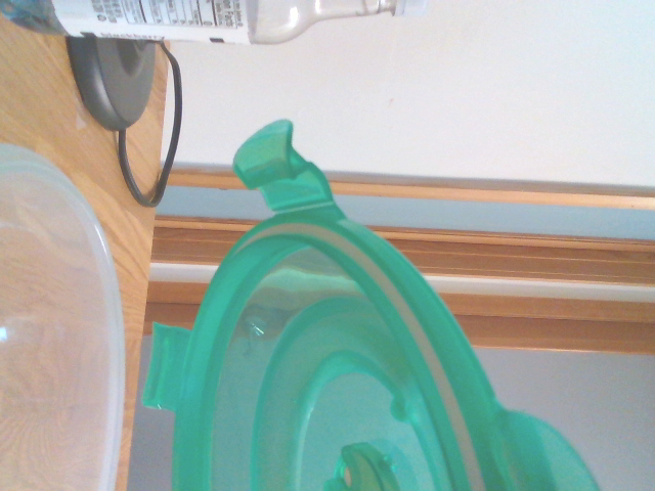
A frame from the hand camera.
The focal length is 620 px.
I need the depth offset of point (342, 134) relative to point (75, 123), please. Report lengths in centimeters.
Approx. 40.3 centimetres
Looking at this photo, is point (485, 105) or point (431, 184) farther from where the picture was taken?
Point (431, 184)
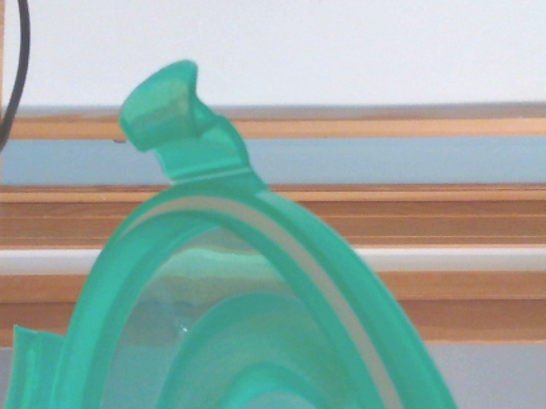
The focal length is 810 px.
I need the depth offset of point (439, 250) relative to point (425, 124), please. Report lengths in centimeters.
Approx. 81.2 centimetres
Looking at this photo, is point (416, 282) or point (112, 109) farther from where the picture was taken?
Point (416, 282)
